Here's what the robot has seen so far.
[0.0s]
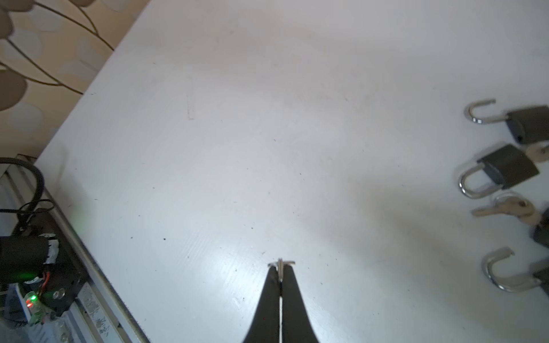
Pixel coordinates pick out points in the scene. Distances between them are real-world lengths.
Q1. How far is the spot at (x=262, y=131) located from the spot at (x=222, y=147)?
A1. 66 millimeters.

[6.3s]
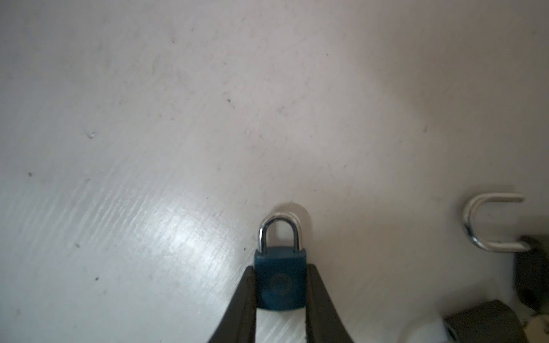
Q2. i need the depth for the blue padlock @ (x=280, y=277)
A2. 87 millimeters.

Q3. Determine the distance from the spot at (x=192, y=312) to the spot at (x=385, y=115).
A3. 136 millimeters.

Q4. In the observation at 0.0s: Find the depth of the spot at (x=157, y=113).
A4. 356 millimeters.

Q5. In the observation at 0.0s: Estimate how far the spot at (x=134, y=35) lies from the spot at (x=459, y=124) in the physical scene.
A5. 657 millimeters.

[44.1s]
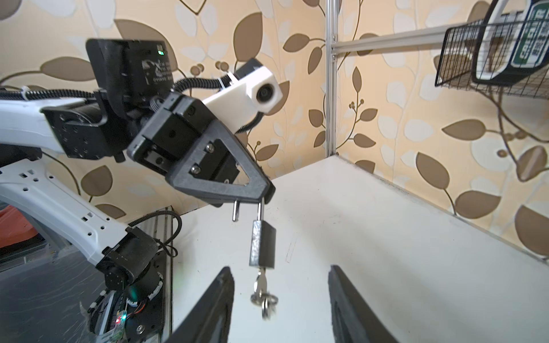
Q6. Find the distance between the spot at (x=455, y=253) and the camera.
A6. 434 millimeters.

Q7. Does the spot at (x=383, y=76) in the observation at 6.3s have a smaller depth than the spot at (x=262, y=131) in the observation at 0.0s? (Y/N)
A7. Y.

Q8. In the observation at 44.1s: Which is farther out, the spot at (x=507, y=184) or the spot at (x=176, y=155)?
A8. The spot at (x=507, y=184).

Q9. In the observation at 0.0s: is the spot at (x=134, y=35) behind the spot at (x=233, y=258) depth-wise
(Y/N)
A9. Y.

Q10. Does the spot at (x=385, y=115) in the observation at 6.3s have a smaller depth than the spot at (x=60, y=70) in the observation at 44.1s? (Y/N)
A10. Y.

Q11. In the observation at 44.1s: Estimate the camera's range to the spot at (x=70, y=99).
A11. 228 millimeters.

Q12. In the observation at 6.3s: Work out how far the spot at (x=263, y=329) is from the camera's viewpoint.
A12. 101 millimeters.

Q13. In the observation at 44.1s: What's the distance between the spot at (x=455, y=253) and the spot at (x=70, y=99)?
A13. 723 millimeters.

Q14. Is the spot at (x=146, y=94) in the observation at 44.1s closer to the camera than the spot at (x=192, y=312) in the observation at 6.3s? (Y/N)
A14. N.

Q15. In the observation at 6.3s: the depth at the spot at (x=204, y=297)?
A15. 100 millimeters.

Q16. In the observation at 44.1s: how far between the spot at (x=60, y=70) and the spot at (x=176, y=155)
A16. 587 millimeters.

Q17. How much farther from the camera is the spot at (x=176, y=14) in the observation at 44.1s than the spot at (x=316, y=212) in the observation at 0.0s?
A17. 306 millimeters.

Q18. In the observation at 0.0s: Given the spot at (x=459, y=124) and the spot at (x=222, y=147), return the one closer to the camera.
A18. The spot at (x=459, y=124).

